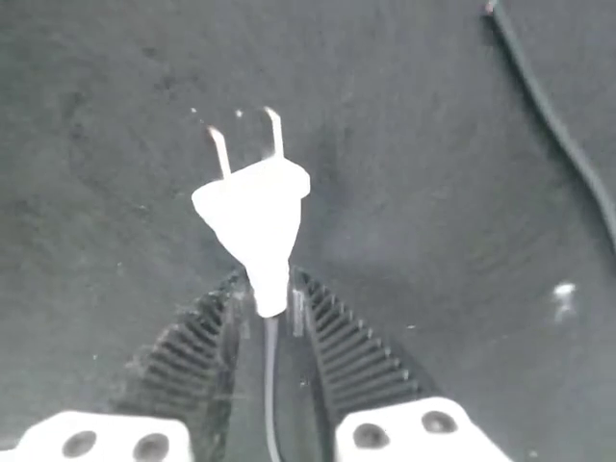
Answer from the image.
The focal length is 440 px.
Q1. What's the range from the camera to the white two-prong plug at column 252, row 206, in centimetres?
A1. 11.4 cm

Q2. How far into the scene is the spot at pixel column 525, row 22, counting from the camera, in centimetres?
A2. 12.1 cm

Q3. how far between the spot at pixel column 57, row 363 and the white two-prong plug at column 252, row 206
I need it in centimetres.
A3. 8.2 cm

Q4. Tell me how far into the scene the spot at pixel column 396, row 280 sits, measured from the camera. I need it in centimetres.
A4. 14.1 cm

